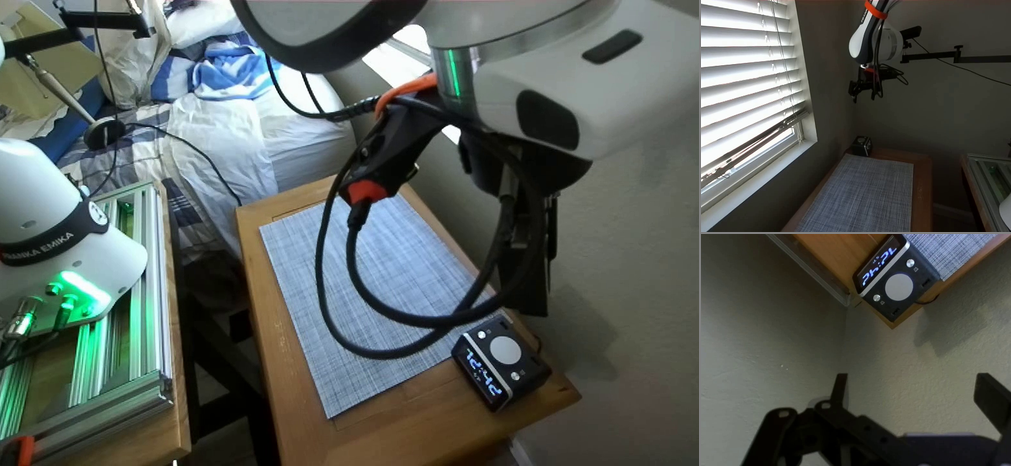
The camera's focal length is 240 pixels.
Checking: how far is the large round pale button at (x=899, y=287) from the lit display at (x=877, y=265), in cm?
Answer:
4.8 cm.
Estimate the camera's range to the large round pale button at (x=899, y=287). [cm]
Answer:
33.0 cm.
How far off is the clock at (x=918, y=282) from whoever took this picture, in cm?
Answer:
32.7 cm.
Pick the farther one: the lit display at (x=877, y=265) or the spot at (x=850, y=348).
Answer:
The spot at (x=850, y=348).
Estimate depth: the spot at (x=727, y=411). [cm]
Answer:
39.9 cm.
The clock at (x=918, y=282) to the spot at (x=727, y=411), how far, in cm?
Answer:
36.3 cm.
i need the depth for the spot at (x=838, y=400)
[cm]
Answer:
12.4 cm.
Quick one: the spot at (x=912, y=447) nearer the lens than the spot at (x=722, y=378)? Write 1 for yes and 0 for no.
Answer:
1
